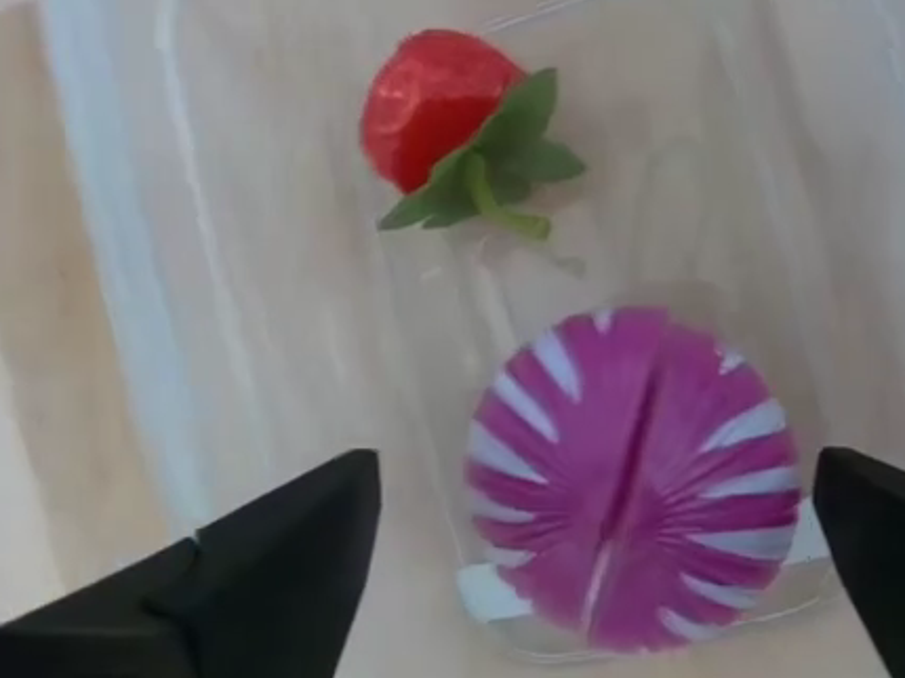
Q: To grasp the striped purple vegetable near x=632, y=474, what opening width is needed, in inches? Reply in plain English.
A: About 2.0in across.
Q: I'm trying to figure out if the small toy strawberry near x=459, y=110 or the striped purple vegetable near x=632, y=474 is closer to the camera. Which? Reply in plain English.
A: Closer: the striped purple vegetable
